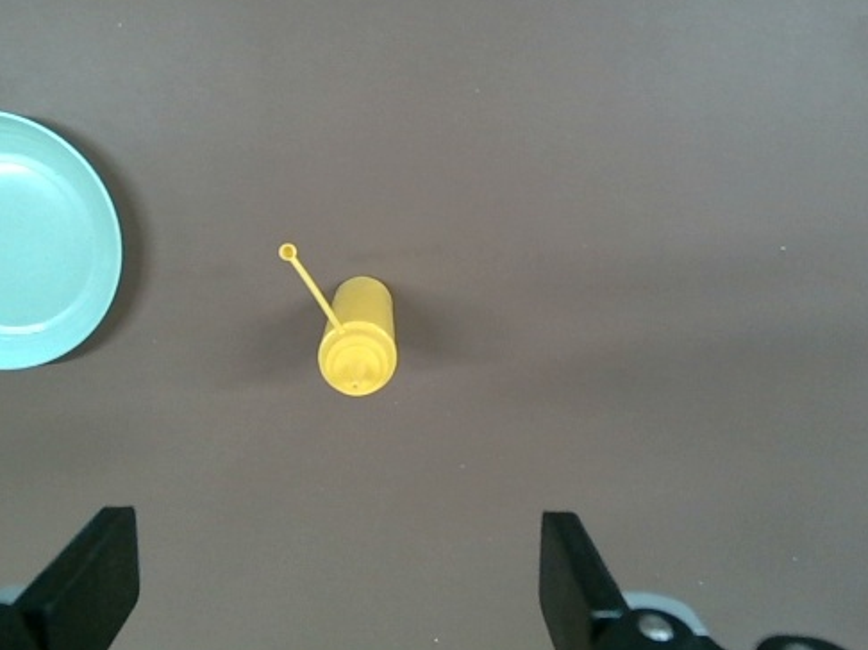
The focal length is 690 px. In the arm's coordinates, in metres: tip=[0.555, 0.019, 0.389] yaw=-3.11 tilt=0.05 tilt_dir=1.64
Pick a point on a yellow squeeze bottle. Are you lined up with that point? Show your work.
Yellow squeeze bottle: at (356, 349)
Where the gripper would land: (370, 272)
Error right in the picture ≈ -0.007 m
Error up in the picture ≈ -0.024 m
Picture right, in the arm's axes = (cos(yaw), sin(yaw)) = (cos(-3.11), sin(-3.11)) = (-1.000, -0.032)
Picture up, in the arm's axes = (-sin(yaw), cos(yaw)) = (0.032, -1.000)
Move = error right · picture right + error up · picture up = -0.007 · (-1.000, -0.032) + (-0.024) · (0.032, -1.000) = (0.006, 0.024) m
Target = tip + move = (0.555, 0.019) + (0.006, 0.024) = (0.561, 0.043) m
Length of the move = √(0.006² + 0.024²) = 0.025 m
Lined up (within 0.02 m)? 0.025 ≥ 0.02, so no
